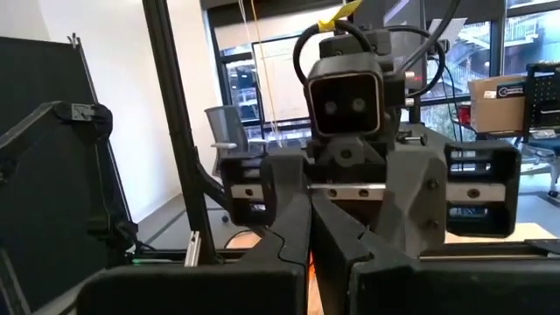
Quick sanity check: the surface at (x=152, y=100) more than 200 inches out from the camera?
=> no
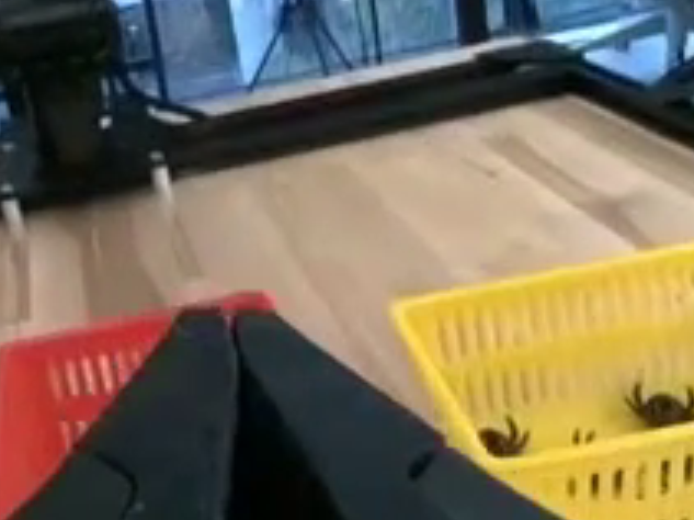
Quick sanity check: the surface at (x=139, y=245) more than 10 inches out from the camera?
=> yes
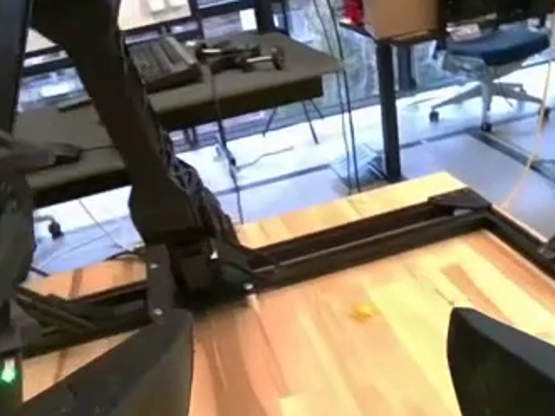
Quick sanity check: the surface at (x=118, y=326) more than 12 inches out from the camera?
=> yes
